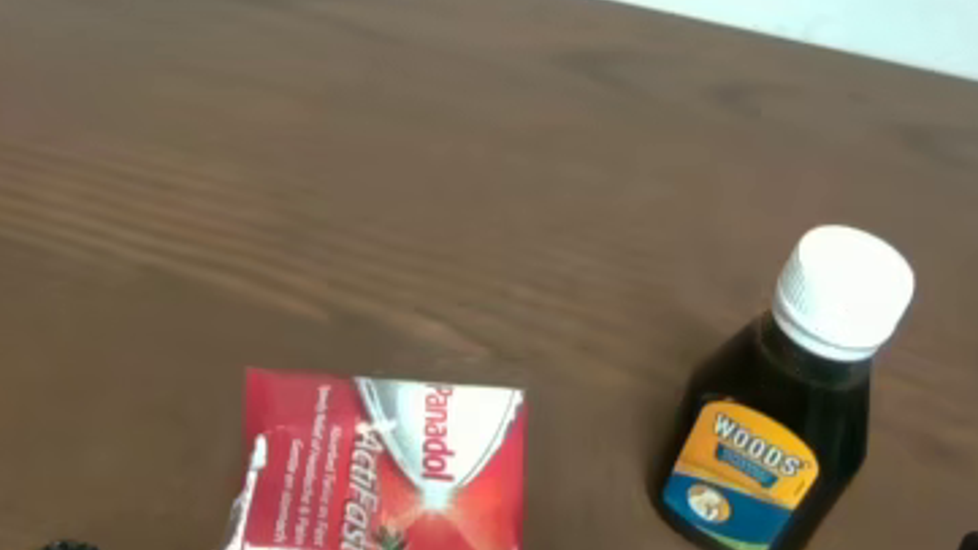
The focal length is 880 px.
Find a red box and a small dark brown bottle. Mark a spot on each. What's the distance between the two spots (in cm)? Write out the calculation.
Red box: pixel (377, 513), depth: about 23.6 cm
Small dark brown bottle: pixel (768, 448), depth: about 24.3 cm
Gap across the image: about 10.8 cm
Depth gap = 24.3 - 23.6 = 0.7 cm
Straight-line distance = sqrt(gap across the image^2 + depth gap^2) = sqrt(10.8^2 + 0.7^2) = 10.8 cm
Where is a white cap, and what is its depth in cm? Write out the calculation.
Location: (846, 283)
Edges: (810, 351), (873, 238)
Size in the image = sqrt((873 - 810)^2 + (351 - 238)^2) = 129 px
True size: about 3.3 cm
Depth = focal length * true size / size in the image = 880 * 3.3 / 129 = 22.5 cm
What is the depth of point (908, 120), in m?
0.527
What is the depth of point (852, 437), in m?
0.240
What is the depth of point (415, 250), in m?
0.371
